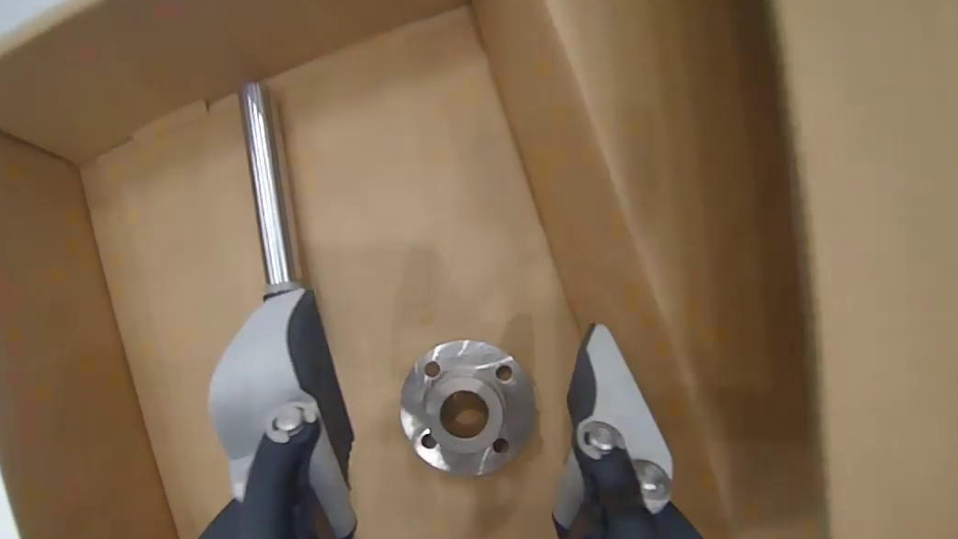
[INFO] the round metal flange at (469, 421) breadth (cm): 5.4
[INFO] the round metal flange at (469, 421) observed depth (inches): 7.2
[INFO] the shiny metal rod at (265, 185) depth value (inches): 7.1
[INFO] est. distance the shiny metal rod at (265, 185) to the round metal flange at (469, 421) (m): 0.129
